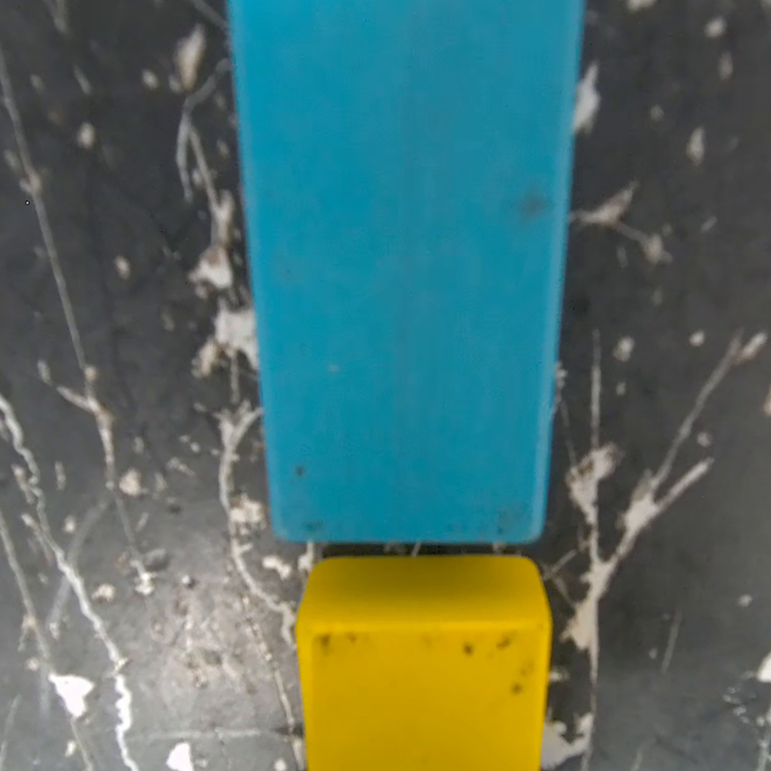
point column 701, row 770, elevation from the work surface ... 0 millimeters.
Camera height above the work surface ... 73 millimeters.
